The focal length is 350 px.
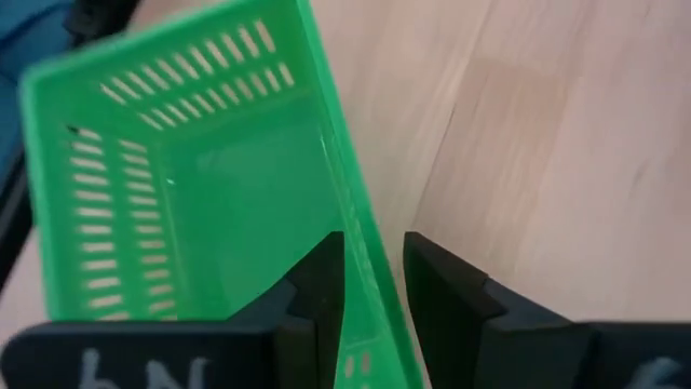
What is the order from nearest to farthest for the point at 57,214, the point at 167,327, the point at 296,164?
1. the point at 167,327
2. the point at 57,214
3. the point at 296,164

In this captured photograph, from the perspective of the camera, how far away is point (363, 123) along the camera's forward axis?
171mm

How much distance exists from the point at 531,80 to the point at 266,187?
13.6 cm

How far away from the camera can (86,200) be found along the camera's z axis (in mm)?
140

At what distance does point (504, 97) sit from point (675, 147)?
7.2 cm

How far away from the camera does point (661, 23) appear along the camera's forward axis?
15.5cm

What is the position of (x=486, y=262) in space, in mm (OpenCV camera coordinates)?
(61, 29, 150)

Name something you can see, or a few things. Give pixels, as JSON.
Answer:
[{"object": "green basket", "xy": [371, 292]}]

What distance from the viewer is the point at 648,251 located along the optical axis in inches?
5.59

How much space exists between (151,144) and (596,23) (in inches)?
8.82

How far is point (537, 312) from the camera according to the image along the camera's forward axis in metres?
0.062

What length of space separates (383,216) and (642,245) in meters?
0.108

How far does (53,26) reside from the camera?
20.5 cm

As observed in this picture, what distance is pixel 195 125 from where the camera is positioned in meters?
0.183

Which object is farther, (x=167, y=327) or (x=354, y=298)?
(x=354, y=298)

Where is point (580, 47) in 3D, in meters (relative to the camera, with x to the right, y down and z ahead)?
(0.109, -0.069, 0.160)

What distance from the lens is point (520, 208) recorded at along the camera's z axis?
0.504ft
